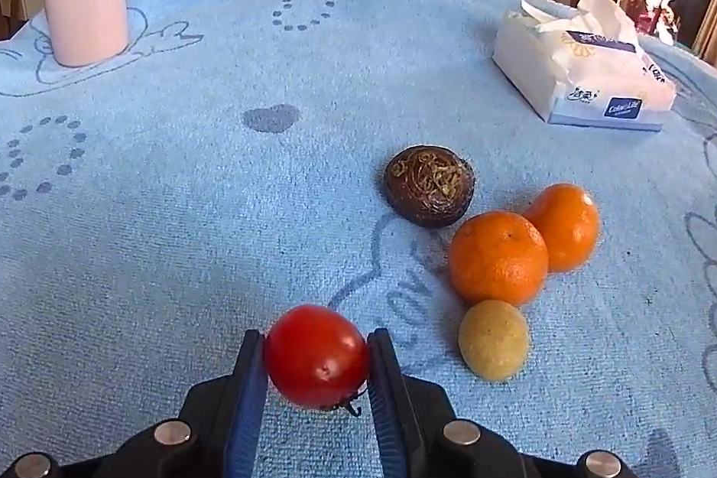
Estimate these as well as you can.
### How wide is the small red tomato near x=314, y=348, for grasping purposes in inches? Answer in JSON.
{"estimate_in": 1.0}

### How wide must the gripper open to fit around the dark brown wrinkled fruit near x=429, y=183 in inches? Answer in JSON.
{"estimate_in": 1.6}

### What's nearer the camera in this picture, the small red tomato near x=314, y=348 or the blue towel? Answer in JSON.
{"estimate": "small red tomato"}

